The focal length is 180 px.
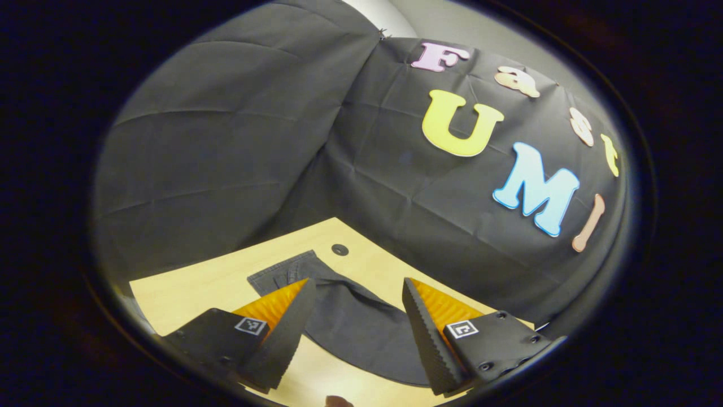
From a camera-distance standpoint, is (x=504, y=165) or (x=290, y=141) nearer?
(x=504, y=165)

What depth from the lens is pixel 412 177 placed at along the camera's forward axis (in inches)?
30.91

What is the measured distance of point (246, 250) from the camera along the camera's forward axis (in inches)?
16.12

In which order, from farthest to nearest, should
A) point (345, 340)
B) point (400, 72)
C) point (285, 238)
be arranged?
point (400, 72) → point (285, 238) → point (345, 340)

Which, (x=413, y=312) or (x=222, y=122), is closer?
(x=413, y=312)

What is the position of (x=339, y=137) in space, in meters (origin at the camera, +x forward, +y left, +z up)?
(1.019, 0.128, 0.483)

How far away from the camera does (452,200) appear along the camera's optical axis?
0.684 meters

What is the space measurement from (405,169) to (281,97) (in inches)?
29.53

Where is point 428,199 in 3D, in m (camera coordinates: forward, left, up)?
(0.744, -0.296, 0.038)

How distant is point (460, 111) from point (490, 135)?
0.610 ft

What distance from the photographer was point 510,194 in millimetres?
534

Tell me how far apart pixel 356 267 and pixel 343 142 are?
2.668 ft

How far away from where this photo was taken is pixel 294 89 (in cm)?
69.6

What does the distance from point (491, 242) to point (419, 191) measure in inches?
16.03

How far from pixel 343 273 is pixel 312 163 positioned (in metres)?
0.914

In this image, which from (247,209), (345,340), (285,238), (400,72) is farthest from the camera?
(247,209)

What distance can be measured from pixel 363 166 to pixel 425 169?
333mm

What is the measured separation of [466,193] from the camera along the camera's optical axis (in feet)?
2.124

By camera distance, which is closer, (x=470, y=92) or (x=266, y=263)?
(x=266, y=263)

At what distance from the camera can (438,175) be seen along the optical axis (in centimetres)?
71.6

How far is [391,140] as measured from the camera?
0.828 meters

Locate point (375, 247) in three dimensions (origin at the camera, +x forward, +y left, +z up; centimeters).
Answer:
(67.6, -5.8, -17.6)

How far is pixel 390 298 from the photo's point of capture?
43.6 cm
